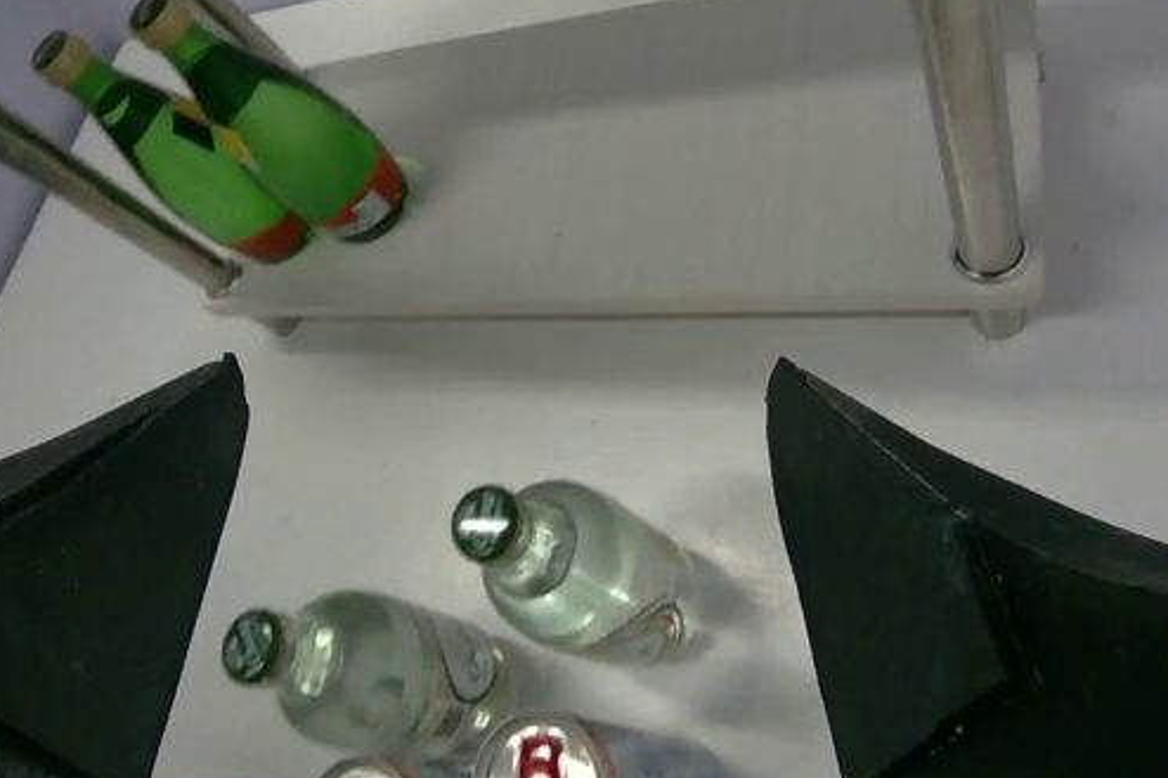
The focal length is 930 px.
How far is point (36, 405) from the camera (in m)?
0.756
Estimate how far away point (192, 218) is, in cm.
55.7
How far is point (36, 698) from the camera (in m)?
0.090
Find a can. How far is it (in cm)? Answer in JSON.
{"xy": [559, 776], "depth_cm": 30.8}
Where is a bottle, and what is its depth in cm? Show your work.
Location: (192, 173)
Opposite edges: (55, 33), (281, 259)
Span in the image = √((281 − 55)² + (259 − 33)²) = 320 px
True span ≈ 18.3 cm
Distance from the camera = focal length × true span ÷ span in the image = 930 × 18.3 ÷ 320 = 53.2 cm
